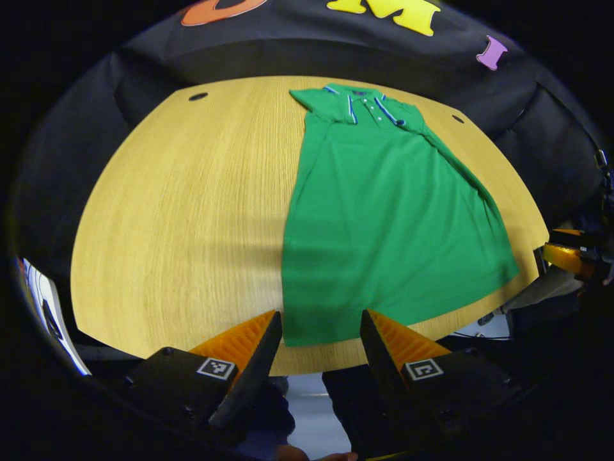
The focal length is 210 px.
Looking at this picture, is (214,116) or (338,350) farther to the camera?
(214,116)

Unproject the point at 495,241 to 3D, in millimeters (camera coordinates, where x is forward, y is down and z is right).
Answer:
(220, 19, 295)

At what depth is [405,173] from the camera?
262mm

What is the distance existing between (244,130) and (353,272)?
0.973ft

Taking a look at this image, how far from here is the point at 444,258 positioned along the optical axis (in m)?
0.204

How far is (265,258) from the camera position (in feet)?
0.649

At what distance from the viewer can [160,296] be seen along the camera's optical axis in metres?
0.167

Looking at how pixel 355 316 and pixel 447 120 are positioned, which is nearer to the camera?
pixel 355 316

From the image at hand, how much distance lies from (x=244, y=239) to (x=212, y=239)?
36mm

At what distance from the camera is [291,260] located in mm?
196

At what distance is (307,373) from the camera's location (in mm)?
150

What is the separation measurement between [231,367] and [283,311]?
11.2cm

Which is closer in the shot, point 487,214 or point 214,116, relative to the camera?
point 487,214

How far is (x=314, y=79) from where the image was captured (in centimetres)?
45.6

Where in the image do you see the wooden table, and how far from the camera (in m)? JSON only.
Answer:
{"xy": [187, 211], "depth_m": 0.215}

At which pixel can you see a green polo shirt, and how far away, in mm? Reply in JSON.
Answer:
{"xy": [378, 218], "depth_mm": 225}

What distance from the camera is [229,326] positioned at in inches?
6.46

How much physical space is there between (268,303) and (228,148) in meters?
0.249

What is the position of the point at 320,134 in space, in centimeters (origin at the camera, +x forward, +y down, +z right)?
(29.2, -17.2, 1.9)
